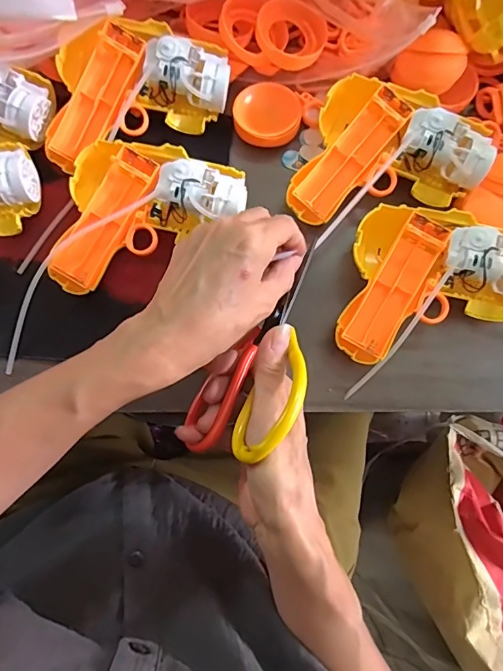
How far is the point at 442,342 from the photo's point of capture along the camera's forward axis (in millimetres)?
354

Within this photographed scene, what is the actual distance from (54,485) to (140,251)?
0.756 ft

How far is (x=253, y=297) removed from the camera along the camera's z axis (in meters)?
0.28

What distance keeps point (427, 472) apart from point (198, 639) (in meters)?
0.37

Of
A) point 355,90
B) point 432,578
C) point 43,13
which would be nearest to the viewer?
point 43,13

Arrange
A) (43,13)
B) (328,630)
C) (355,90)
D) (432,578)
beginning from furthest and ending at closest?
(432,578) > (355,90) > (43,13) > (328,630)

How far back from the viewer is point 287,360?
0.28 m

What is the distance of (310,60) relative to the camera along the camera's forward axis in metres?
0.38

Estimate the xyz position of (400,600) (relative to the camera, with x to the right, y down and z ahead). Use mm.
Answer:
(205, 365, 618)

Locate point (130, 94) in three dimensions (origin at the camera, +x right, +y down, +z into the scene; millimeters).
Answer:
(-96, -192, 357)

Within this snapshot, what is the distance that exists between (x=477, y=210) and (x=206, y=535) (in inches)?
13.10

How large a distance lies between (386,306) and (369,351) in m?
0.04

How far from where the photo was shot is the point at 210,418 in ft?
0.98

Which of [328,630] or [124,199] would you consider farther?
[124,199]

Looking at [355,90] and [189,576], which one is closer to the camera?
[189,576]

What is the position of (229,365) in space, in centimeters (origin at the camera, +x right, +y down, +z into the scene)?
(-1.6, 2.1, 31.6)

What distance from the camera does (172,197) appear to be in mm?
339

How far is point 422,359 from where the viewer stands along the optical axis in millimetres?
351

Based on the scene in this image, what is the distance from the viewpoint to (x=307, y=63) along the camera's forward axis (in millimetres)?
377

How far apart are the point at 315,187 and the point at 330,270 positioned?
6.7 centimetres

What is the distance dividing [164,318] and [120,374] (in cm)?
4.1

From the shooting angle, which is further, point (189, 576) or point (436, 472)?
point (436, 472)

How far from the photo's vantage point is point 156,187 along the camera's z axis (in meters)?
0.34
